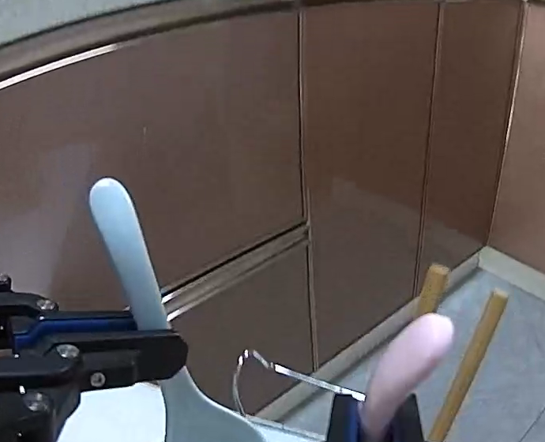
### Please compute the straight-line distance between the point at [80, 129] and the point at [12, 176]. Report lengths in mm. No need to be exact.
81 mm

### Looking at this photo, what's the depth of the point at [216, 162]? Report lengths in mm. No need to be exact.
566 mm

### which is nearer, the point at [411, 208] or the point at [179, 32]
the point at [179, 32]

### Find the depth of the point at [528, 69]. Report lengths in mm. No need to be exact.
898 mm

